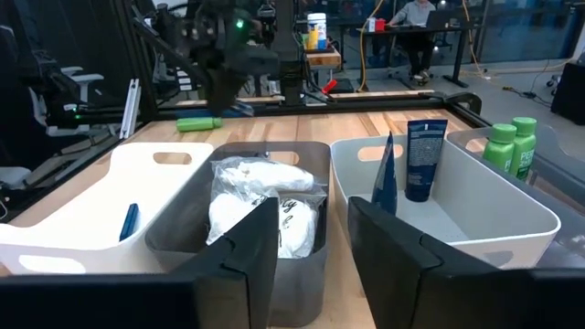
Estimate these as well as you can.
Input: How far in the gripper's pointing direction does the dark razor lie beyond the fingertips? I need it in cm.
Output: The dark razor: 21.1 centimeters.
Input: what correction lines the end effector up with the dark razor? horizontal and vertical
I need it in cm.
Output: 20.4 centimeters left and 13.4 centimeters down, then it's aligned.
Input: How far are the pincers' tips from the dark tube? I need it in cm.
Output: The fingertips are 28.5 centimeters from the dark tube.
